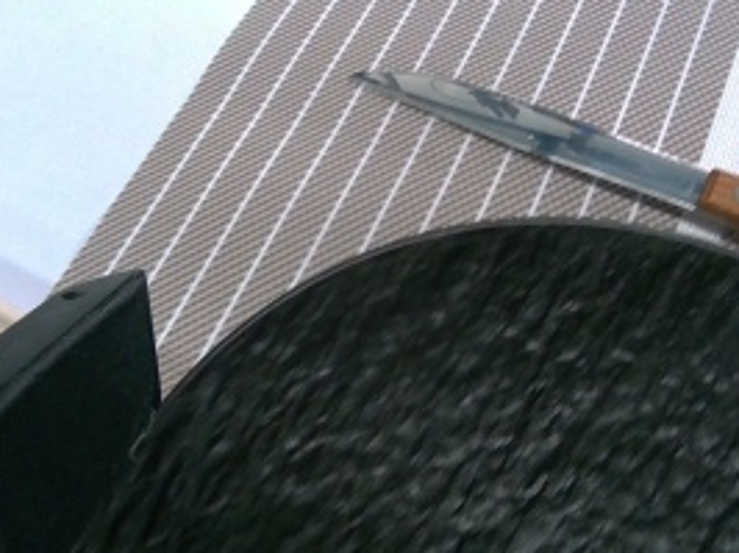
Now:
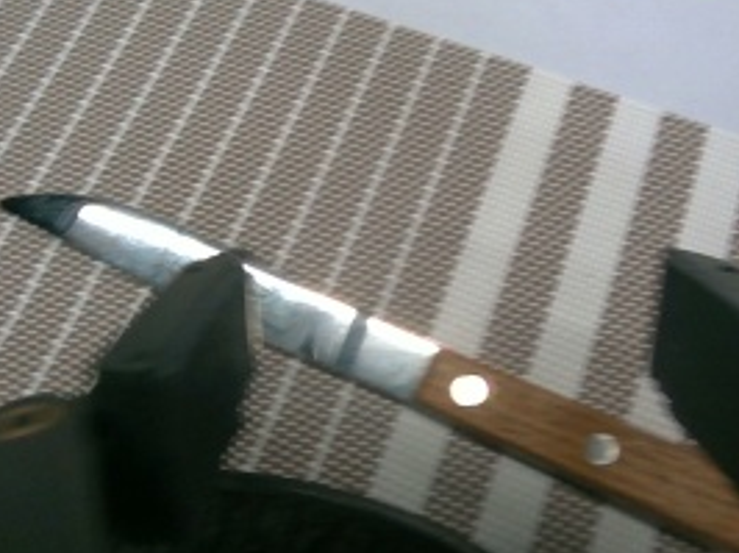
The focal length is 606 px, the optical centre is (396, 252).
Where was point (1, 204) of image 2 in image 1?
[350, 77]
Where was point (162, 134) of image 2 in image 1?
[468, 34]
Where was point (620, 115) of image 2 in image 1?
out of view
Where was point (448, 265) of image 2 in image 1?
[705, 125]
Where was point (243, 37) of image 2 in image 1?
out of view
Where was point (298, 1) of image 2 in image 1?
out of view
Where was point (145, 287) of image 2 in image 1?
[468, 135]
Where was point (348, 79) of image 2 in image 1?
out of view
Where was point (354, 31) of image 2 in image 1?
out of view
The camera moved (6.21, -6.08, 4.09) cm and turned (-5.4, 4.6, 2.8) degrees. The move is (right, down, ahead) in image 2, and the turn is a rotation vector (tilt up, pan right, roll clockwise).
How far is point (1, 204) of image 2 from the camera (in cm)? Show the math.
In image 1: (350, 77)
Lens distortion: small
With the camera's turn undone = (350, 77) rotated by (5.4, -4.6, -2.8) degrees = (288, 15)
Parallax in x = 288 - 1 = 287 px
Pixels from centre = 288 - 396 = -108 px
Depth = (focal length * move right - pixels from centre * move ahead) / parallax = (606 * 6.21 - (-108) * 4.09) / 287 = (3763.26 - (-441.72)) / 287 = 4204.98 / 287 = 14.7 cm
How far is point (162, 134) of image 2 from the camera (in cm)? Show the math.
In image 1: (468, 34)
Lens distortion: small
With the camera's turn undone = (468, 34) rotated by (5.4, -4.6, -2.8) degrees = (408, -34)
Parallax in x = 408 - 162 = 246 px
Pixels from centre = 408 - 396 = 12 px
Depth = (focal length * move right - pixels from centre * move ahead) / parallax = (606 * 6.21 - 12 * 4.09) / 246 = (3763.26 - 49.08) / 246 = 3714.18 / 246 = 15.1 cm
